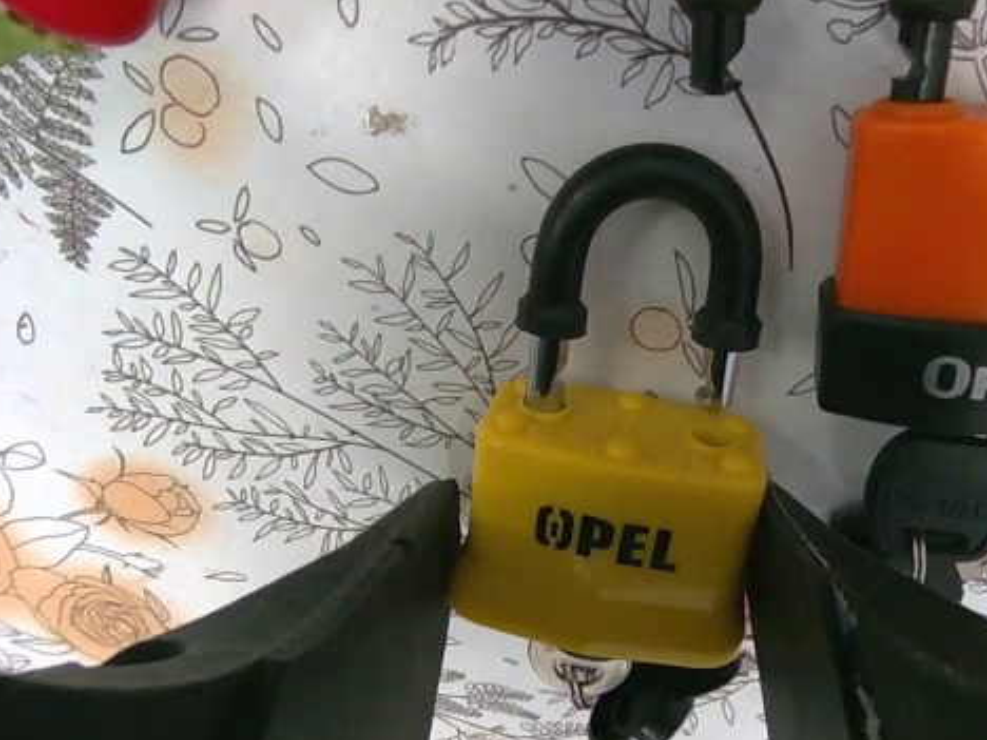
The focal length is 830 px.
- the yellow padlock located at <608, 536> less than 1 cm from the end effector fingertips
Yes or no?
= no
